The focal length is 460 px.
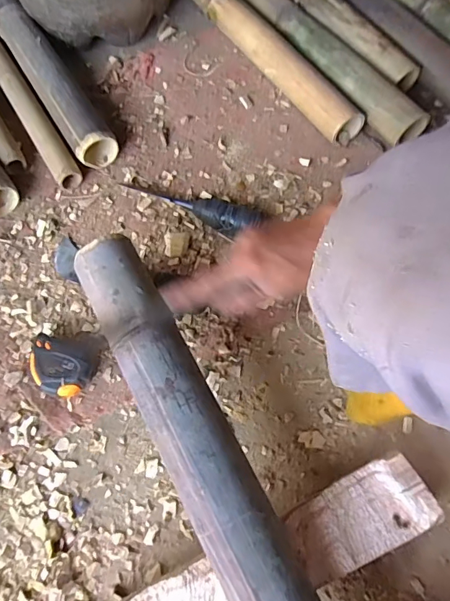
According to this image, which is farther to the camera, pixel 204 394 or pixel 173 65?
pixel 173 65

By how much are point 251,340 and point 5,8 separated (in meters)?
0.61

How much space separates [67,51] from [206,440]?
61.4 cm

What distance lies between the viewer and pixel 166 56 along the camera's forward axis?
0.68 m

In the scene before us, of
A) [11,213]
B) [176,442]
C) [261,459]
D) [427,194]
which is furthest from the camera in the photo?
[11,213]

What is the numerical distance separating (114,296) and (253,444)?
0.22 metres

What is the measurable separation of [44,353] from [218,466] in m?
0.23

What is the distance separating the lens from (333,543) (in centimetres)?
41.7

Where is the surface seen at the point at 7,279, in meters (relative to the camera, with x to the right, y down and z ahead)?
(-0.271, -0.026, 0.549)

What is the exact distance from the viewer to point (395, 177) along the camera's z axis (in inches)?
6.51

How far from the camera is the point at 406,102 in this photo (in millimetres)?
568

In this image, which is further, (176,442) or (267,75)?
(267,75)

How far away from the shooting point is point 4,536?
1.494 ft

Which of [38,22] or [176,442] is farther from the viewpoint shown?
[38,22]

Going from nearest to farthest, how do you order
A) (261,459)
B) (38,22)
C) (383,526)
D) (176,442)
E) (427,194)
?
1. (427,194)
2. (176,442)
3. (383,526)
4. (261,459)
5. (38,22)

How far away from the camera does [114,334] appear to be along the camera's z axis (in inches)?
16.40

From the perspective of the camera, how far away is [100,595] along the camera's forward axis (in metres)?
0.44

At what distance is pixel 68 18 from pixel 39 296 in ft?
1.30

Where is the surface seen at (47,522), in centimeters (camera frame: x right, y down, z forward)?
(-18.3, 22.8, 45.9)

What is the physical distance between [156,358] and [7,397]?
212 mm

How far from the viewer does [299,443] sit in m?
0.49

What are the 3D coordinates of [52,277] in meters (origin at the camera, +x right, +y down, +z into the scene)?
(-0.214, -0.028, 0.550)

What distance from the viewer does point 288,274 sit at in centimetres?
40.1
